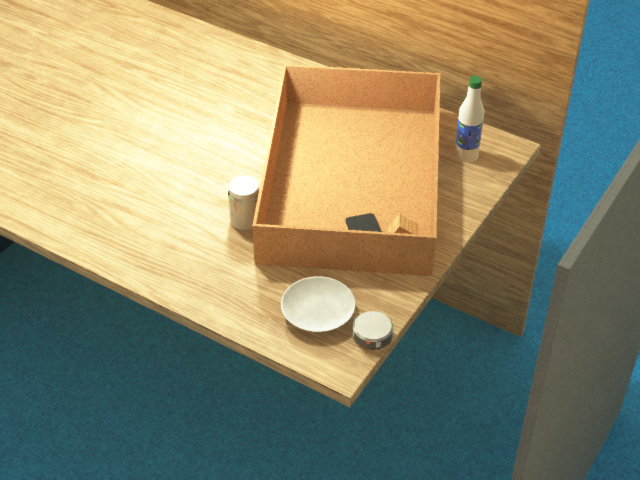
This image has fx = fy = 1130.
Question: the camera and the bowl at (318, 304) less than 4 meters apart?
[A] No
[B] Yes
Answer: B

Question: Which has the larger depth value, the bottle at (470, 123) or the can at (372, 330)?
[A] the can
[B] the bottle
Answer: B

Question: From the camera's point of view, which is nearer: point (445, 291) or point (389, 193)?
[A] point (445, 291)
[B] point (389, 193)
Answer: B

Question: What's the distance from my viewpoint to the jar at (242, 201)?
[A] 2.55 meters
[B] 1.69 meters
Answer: A

